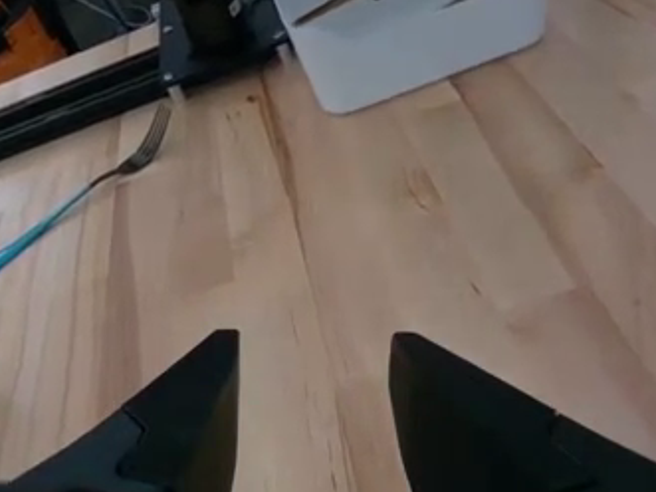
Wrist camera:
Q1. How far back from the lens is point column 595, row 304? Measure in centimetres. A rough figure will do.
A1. 33

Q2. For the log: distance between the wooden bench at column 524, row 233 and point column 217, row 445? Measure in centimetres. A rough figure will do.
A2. 32

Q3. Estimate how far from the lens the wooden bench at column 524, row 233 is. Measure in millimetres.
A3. 373

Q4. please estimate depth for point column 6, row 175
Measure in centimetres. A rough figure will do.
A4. 59

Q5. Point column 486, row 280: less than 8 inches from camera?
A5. No.

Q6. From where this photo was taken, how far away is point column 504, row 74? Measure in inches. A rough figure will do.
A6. 19

